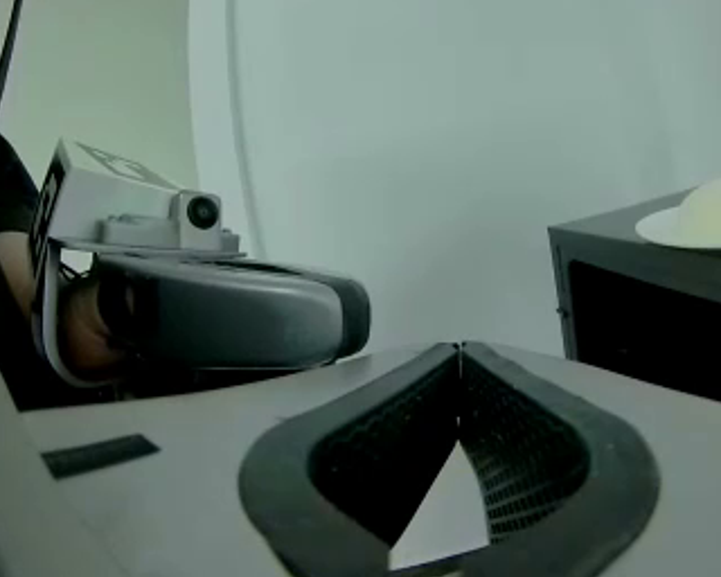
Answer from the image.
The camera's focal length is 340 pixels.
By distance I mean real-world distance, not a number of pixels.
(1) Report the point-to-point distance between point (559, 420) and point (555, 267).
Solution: Around 35.7 centimeters
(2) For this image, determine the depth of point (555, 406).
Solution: Around 6.9 centimeters
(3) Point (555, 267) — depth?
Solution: Around 36.4 centimeters
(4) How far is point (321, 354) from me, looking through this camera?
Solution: Around 9.9 centimeters
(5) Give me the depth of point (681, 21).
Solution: Around 31.3 centimeters
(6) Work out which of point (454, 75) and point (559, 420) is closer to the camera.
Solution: Point (559, 420)
